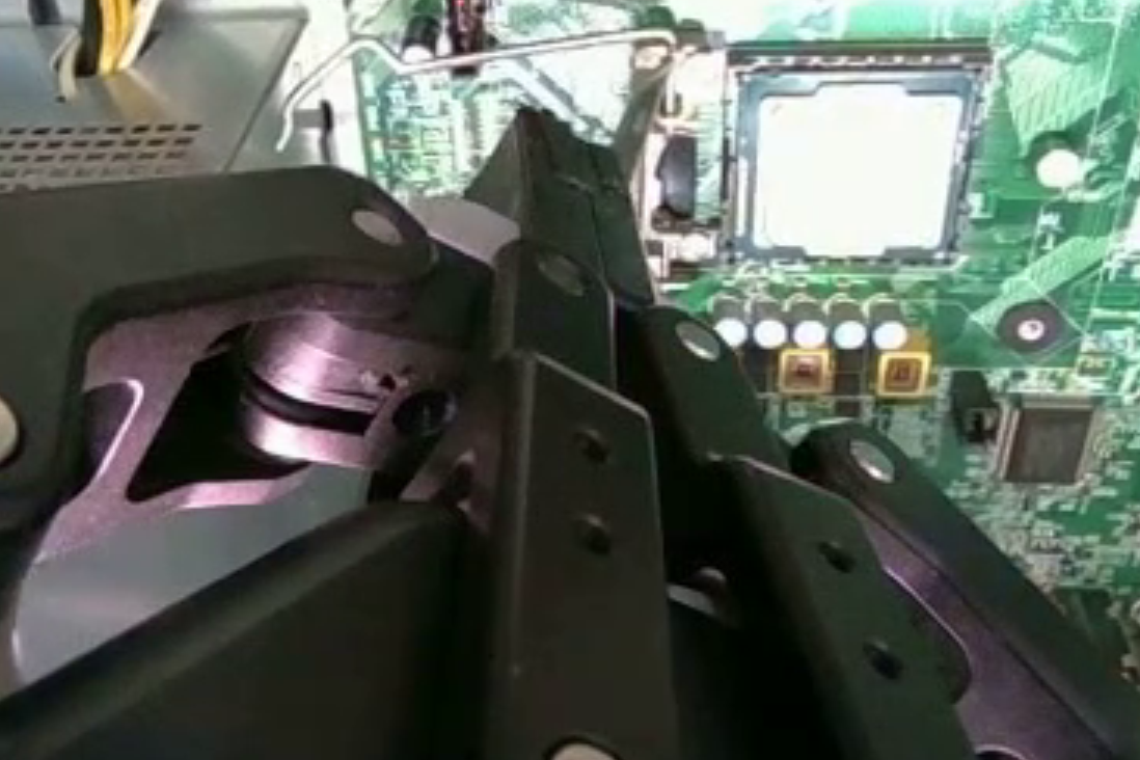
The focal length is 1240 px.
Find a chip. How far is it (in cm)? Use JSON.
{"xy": [1048, 434], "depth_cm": 24.6}
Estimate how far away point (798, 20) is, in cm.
20.4
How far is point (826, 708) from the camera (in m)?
0.079
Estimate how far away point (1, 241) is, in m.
0.087
